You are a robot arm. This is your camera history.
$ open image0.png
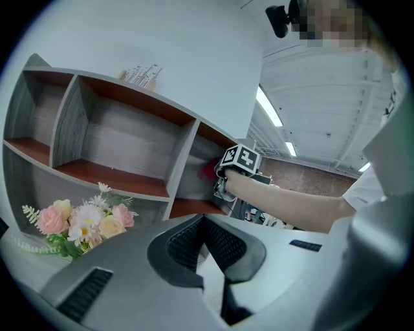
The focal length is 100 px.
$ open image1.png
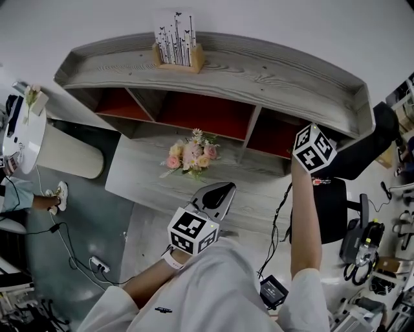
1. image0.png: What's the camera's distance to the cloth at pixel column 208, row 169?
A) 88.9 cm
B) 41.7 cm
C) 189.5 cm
B)
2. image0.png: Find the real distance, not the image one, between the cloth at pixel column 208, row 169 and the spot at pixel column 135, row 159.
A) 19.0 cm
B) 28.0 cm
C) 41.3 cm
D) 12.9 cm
B)
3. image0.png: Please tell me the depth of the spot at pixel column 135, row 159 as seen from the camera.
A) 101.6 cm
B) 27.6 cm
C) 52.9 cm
B)
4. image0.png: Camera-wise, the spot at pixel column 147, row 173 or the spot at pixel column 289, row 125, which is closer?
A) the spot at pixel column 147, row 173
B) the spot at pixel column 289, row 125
A)
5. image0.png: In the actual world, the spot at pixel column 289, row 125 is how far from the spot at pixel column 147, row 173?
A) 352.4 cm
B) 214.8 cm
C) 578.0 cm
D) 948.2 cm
A)
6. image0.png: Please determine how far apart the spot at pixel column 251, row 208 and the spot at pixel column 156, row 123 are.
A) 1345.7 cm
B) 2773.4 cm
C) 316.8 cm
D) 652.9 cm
C)
